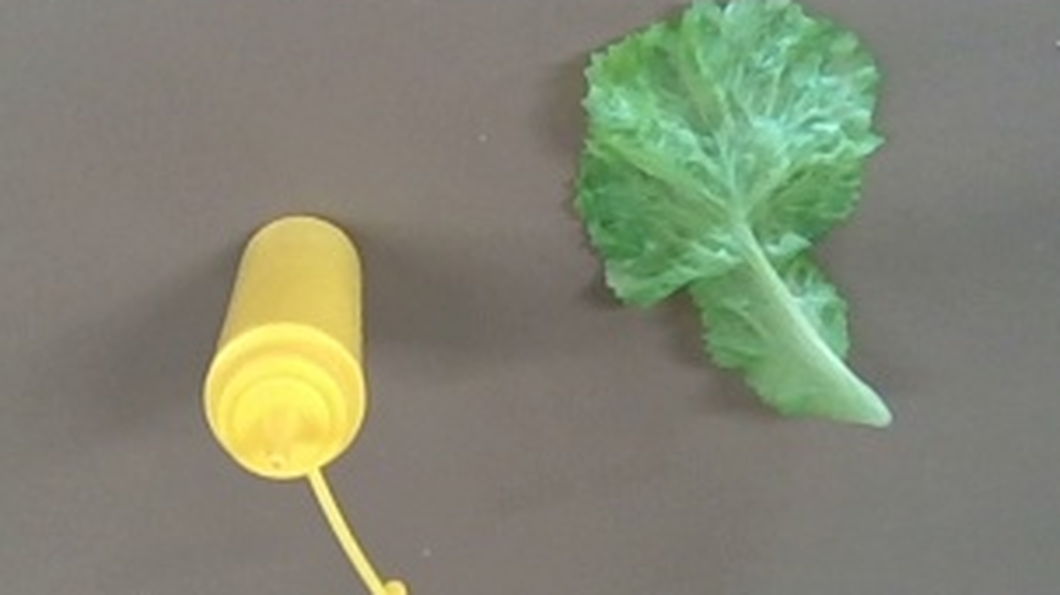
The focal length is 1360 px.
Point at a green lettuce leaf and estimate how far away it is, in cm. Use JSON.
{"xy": [729, 117], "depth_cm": 49.3}
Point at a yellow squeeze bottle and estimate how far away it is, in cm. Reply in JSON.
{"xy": [285, 386], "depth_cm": 38.5}
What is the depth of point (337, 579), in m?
0.573
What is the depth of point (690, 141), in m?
0.494
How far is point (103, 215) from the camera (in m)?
0.523
